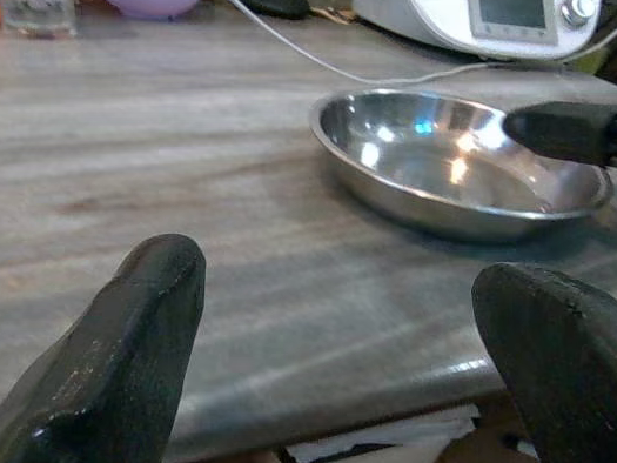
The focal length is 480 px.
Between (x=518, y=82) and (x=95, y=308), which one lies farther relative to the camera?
(x=518, y=82)

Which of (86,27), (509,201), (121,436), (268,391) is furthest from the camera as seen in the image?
(86,27)

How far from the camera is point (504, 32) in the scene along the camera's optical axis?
55.5cm

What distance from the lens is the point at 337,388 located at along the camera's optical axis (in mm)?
150

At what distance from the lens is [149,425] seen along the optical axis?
2.81 inches

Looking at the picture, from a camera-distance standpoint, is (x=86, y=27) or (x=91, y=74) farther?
(x=86, y=27)

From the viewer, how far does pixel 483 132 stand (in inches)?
12.13

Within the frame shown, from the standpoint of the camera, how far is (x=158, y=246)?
0.091m

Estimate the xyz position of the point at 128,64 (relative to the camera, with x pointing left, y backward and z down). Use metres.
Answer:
(0.149, -0.399, -0.139)

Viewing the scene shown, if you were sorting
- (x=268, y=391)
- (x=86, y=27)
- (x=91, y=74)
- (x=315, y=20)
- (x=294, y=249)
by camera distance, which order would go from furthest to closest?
(x=315, y=20) → (x=86, y=27) → (x=91, y=74) → (x=294, y=249) → (x=268, y=391)

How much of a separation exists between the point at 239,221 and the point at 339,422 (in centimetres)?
10.3

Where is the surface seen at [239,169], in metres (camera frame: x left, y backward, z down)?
(0.038, -0.261, -0.034)

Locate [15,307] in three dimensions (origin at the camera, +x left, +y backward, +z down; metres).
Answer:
(0.098, -0.160, 0.025)

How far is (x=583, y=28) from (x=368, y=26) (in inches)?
10.69

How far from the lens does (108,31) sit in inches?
18.68

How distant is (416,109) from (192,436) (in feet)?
0.824

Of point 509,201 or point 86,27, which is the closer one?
point 509,201

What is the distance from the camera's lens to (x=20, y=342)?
0.488 feet

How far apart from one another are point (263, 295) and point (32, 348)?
0.251 ft

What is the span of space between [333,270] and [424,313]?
0.132 feet

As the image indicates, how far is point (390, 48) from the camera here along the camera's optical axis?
1.885ft

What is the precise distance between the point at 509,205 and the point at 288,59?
288mm

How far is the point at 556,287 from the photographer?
0.080 meters
